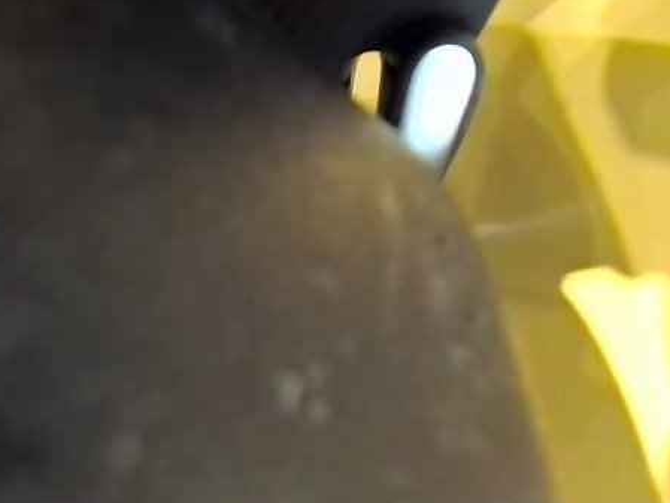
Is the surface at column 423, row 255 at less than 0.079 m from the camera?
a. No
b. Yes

b

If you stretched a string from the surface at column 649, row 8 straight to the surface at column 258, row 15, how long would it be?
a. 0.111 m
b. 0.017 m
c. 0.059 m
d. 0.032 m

a

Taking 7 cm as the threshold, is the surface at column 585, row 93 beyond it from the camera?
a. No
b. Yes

b

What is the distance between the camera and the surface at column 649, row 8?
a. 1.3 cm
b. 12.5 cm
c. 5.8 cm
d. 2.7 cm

b

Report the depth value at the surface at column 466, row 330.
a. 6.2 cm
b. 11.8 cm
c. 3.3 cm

a

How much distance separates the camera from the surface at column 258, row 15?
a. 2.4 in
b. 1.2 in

a

